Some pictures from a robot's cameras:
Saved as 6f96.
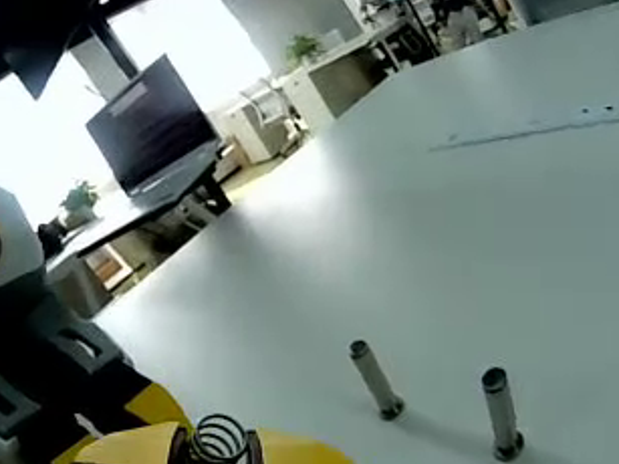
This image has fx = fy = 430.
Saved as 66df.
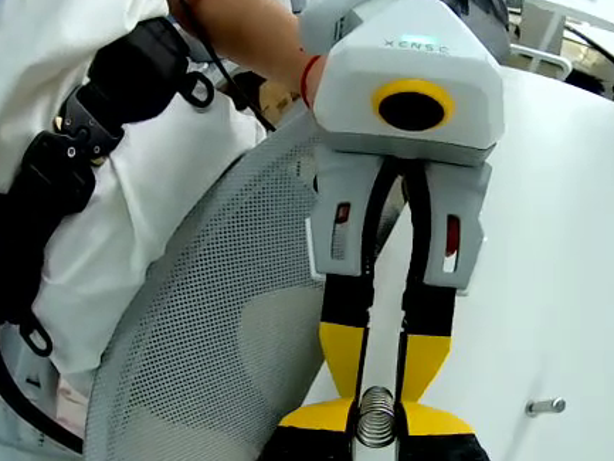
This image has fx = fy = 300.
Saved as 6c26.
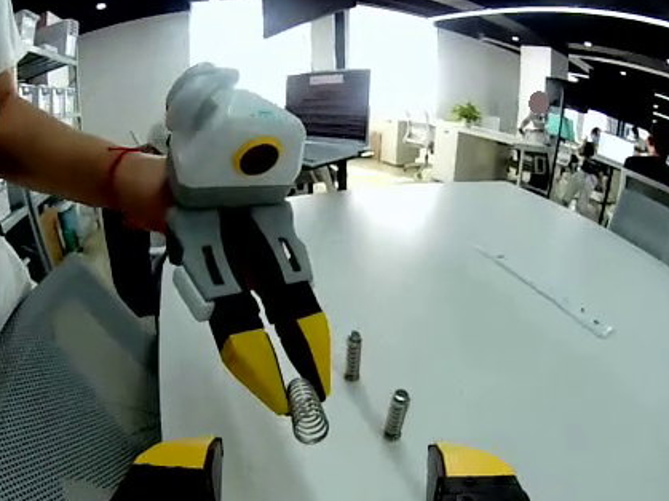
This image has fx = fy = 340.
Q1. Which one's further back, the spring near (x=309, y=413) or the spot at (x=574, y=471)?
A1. The spot at (x=574, y=471) is further away.

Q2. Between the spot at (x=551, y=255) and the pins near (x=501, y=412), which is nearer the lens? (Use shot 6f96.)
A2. the pins near (x=501, y=412)

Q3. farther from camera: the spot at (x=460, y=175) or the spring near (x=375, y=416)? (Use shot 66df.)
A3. The spot at (x=460, y=175) lies farther out.

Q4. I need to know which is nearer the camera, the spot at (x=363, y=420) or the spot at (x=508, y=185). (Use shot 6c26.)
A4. The closer one is the spot at (x=363, y=420).

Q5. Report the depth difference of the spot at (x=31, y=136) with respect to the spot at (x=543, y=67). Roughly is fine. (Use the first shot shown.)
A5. 2.77 metres farther.

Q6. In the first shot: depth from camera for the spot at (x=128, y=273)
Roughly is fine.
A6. About 3.68 metres.

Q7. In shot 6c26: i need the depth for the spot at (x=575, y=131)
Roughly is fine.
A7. That's 3.26 metres.

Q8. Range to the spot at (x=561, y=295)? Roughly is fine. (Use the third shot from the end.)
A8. Somewhere near 0.25 metres.

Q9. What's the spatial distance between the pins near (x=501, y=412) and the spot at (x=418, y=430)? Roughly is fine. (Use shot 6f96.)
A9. Roughly 0.07 metres in a straight line.

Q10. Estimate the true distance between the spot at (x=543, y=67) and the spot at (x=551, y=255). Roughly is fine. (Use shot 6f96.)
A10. Around 0.47 metres, point to point.

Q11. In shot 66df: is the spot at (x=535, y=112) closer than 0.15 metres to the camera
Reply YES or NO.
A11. NO

